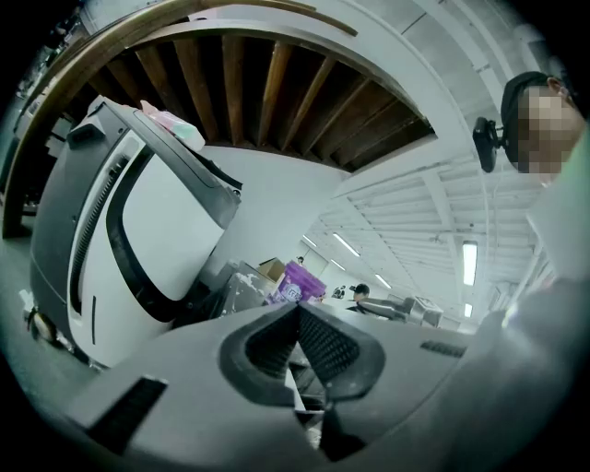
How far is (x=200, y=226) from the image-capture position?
0.328 metres

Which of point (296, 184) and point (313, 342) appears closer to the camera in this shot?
point (313, 342)

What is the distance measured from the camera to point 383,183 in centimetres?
150.3

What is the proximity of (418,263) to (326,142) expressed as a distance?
3342 mm

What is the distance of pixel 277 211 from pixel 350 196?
1.460 meters

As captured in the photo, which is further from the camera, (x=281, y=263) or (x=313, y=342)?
(x=281, y=263)

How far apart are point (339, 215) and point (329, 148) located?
7.150 feet

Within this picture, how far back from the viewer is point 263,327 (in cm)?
7.0

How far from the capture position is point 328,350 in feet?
0.226

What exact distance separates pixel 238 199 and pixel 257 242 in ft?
3.968

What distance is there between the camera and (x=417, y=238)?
83.99 inches

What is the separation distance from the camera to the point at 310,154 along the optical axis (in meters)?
1.630

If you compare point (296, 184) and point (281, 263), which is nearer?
point (281, 263)

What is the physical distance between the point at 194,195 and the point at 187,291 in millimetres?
359

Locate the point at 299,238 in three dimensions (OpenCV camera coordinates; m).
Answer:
(0.047, 0.053, 1.875)

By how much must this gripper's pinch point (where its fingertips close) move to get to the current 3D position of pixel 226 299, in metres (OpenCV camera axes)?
(-0.168, 0.096, 0.175)

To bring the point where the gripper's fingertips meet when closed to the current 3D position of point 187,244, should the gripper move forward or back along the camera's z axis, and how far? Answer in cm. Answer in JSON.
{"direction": "forward", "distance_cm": 20.8}

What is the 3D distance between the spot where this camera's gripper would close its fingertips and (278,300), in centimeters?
34.5

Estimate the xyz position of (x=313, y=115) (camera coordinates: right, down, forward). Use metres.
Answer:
(0.161, -1.049, 1.002)

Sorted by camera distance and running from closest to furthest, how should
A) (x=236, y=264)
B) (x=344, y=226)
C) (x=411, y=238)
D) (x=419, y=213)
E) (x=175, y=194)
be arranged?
(x=175, y=194) < (x=236, y=264) < (x=419, y=213) < (x=411, y=238) < (x=344, y=226)

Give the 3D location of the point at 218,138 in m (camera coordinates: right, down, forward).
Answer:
(-0.887, -1.096, 1.283)

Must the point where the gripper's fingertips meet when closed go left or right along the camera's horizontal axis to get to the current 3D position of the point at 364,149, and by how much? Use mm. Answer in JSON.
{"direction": "right", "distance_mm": 748}

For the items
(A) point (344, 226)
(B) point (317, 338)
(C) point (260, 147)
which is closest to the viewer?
(B) point (317, 338)

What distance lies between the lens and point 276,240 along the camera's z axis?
1.763m

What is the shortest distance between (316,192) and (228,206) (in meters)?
1.567

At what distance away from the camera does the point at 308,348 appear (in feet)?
0.287

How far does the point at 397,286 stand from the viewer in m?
4.629
